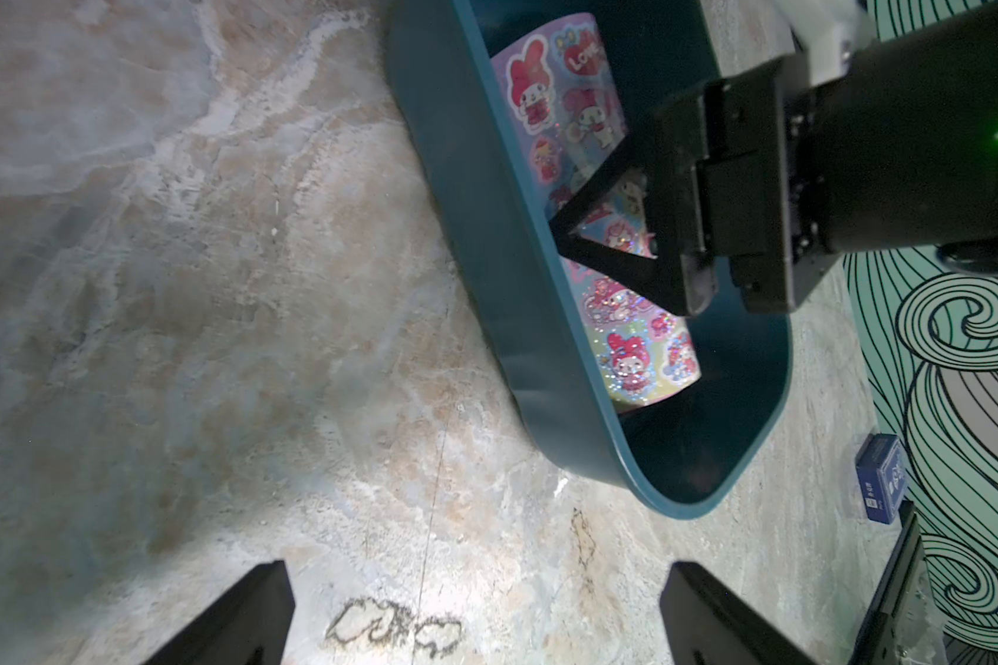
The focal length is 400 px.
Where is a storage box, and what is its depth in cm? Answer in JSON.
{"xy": [883, 463], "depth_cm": 44.3}
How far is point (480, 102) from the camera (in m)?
0.12
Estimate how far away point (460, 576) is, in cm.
16.9
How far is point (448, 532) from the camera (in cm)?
16.8
